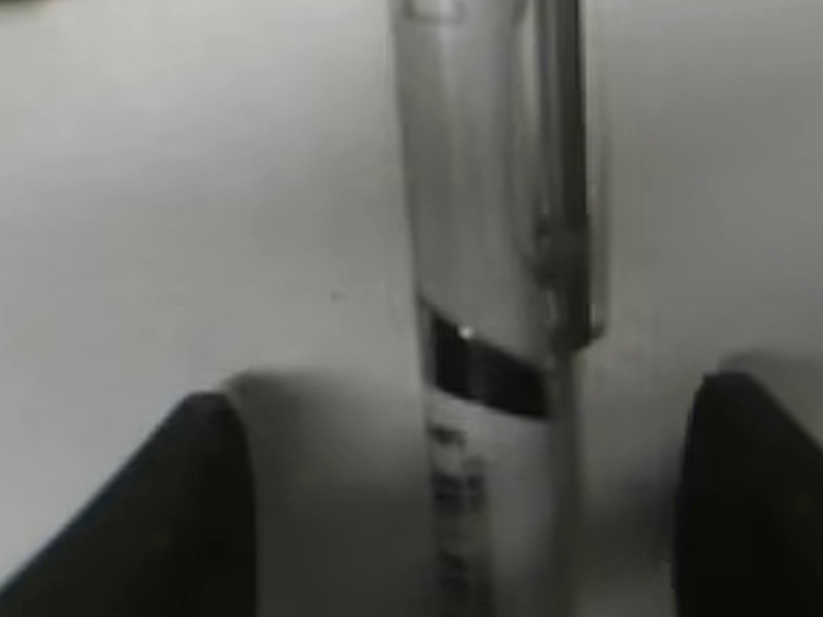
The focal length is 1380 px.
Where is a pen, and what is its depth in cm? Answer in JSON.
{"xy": [497, 291], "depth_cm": 11.1}
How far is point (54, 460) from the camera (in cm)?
12.3
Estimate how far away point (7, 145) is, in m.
0.12
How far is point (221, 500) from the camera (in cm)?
10.5
